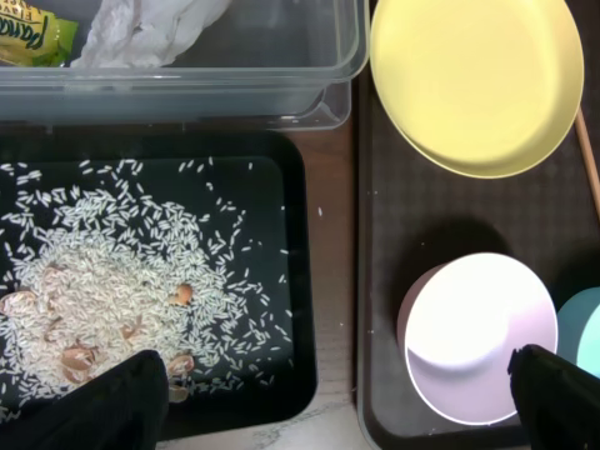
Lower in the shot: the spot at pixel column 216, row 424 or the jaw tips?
the spot at pixel column 216, row 424

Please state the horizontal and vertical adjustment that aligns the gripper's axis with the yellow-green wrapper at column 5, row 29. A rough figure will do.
20 cm left and 7 cm up

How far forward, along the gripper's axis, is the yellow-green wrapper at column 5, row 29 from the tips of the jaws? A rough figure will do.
20 cm

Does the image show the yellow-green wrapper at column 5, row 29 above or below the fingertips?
above

